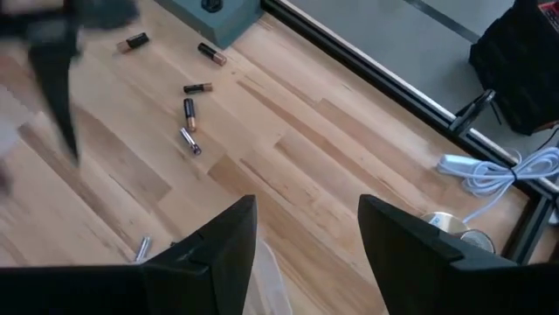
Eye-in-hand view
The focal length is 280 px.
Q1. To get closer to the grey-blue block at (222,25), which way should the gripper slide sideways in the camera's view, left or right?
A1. left

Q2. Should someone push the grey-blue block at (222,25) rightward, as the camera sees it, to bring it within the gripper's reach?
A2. yes

